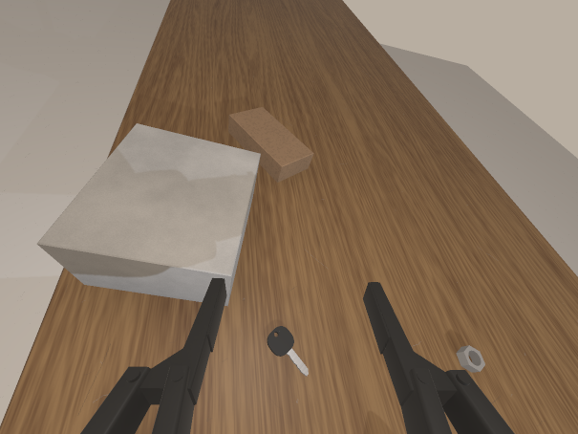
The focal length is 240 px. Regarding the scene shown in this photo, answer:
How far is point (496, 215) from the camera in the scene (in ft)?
1.302

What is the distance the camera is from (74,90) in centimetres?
169.7

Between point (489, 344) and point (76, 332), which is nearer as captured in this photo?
point (76, 332)

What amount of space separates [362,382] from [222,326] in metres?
0.129

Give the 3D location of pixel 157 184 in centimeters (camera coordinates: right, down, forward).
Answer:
(-10.4, -2.5, 19.2)

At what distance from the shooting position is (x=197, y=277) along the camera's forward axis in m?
0.170

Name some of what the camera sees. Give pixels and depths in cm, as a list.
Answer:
- box (159, 216): 17.7 cm
- nut (474, 358): 23.9 cm
- key (285, 347): 20.5 cm

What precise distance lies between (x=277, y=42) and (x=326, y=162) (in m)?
0.432

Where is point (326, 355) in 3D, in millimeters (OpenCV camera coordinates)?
(33, 121, 213)

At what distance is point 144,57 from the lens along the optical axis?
2.150 m

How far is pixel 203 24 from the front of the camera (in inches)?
22.29

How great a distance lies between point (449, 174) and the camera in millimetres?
437

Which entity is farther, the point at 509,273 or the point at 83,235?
the point at 509,273

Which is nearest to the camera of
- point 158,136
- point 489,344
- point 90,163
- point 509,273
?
point 158,136

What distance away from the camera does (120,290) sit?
8.05 inches

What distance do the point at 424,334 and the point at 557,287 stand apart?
248 millimetres

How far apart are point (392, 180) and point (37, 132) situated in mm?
1967

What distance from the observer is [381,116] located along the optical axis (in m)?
0.509
